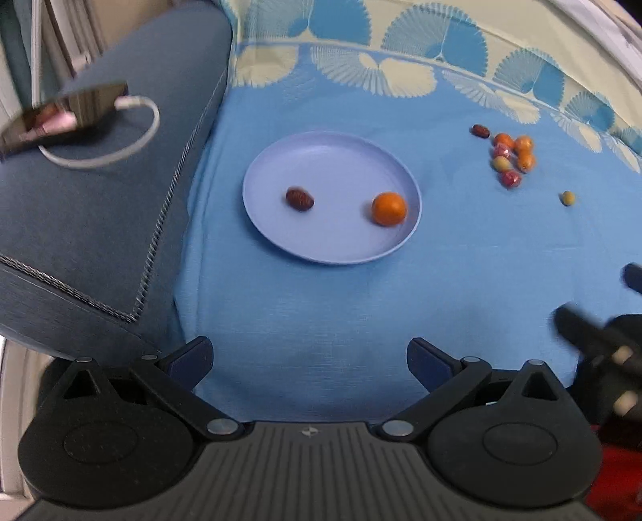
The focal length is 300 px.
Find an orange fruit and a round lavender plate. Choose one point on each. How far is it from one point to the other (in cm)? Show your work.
Orange fruit: at (388, 209), depth ≈ 30.3 cm
Round lavender plate: at (281, 225), depth ≈ 31.2 cm
Gap in the image plane ≈ 11.4 cm
Depth gap = 31.2 - 30.3 = 0.9 cm
Total distance = √(gap in the image plane² + depth gap²) = √(11.4² + 0.9²) = 11.4 cm
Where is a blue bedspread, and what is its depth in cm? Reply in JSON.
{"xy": [321, 305], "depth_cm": 27.7}
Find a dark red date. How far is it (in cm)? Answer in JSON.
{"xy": [299, 199], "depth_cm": 31.2}
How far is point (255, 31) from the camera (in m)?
0.46
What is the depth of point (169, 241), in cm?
26.6
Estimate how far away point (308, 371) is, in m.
0.25
